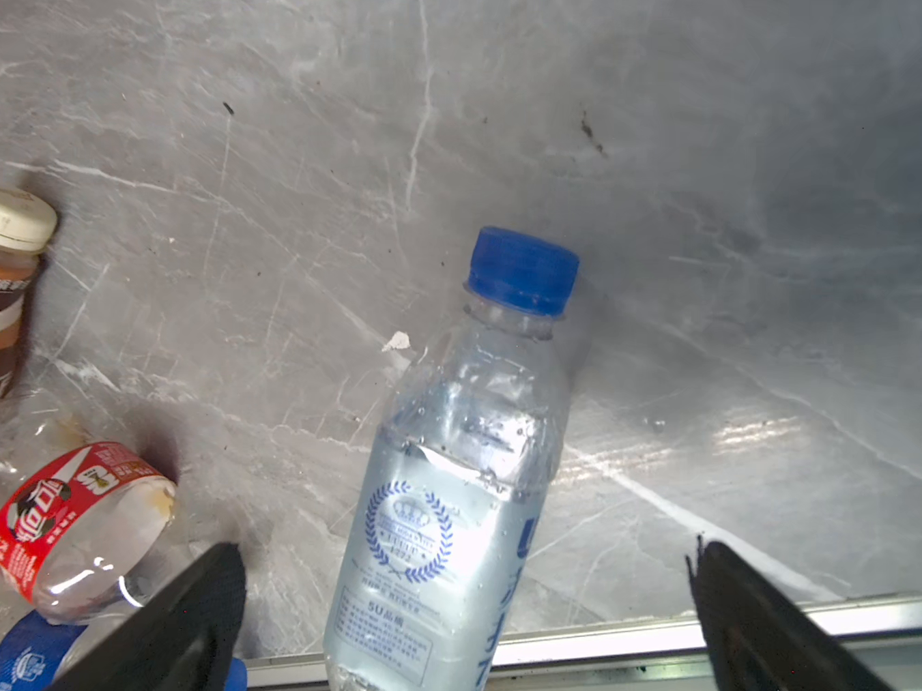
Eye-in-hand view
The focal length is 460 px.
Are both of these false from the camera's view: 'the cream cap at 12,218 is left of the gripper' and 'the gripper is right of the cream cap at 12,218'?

no

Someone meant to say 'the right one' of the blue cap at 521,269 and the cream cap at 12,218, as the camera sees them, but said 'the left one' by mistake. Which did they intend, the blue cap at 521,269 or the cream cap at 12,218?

the blue cap

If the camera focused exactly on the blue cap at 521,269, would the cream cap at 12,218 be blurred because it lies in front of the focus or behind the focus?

behind the focus

